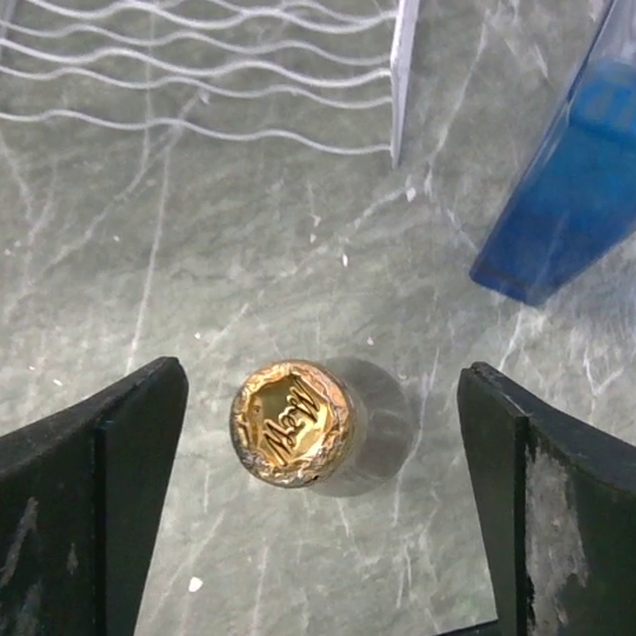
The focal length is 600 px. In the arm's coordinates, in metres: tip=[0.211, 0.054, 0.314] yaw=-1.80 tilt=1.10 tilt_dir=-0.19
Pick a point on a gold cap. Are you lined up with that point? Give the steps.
Gold cap: at (291, 422)
Spot straight below the gripper: (326, 382)
Error right in the image ≈ -0.009 m
Error up in the image ≈ -0.010 m
Image right, in the arm's axes = (cos(yaw), sin(yaw)) = (cos(-1.80), sin(-1.80)) = (-0.227, -0.974)
Image up, in the arm's axes = (-sin(yaw), cos(yaw)) = (0.974, -0.227)
Move = error right × image right + error up × image up = -0.009 × (-0.227, -0.974) + (-0.010) × (0.974, -0.227) = (-0.008, 0.011) m
New position = tip + move = (0.211, 0.054) + (-0.008, 0.011) = (0.203, 0.065) m
Length of the move = √((-0.008)² + 0.011²) = 0.014 m
Lined up (within 0.02 m)? 0.014 < 0.02, so yes
